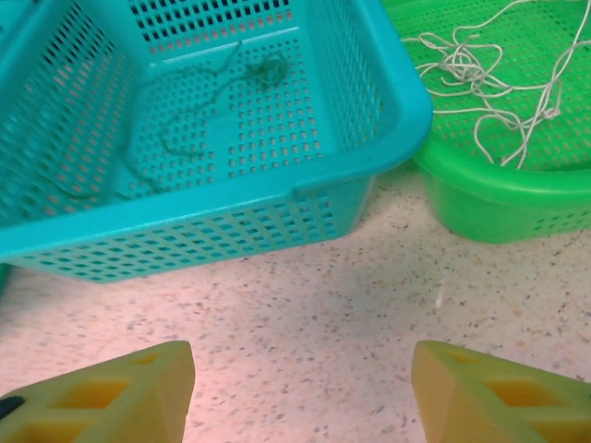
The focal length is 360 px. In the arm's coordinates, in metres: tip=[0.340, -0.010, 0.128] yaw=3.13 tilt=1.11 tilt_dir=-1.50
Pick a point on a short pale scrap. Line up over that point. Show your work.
Short pale scrap: at (440, 291)
Spot straight below the gripper: (339, 425)
Error right in the image: about 0.066 m
Error up in the image: about 0.069 m
Image right, in the arm's axes = (cos(yaw), sin(yaw)) = (cos(3.13), sin(3.13)) = (-1.000, 0.012)
Image up, in the arm's axes = (-sin(yaw), cos(yaw)) = (-0.012, -1.000)
Move = error right * image right + error up * image up = 0.066 * (-1.000, 0.012) + 0.069 * (-0.012, -1.000) = (-0.067, -0.068) m
New position = tip + move = (0.340, -0.010) + (-0.067, -0.068) = (0.273, -0.078) m
Length of the move = sqrt((-0.067)^2 + (-0.068)^2) = 0.095 m
Lined up before moving (within 0.02 m)? 0.095 >= 0.02, so no
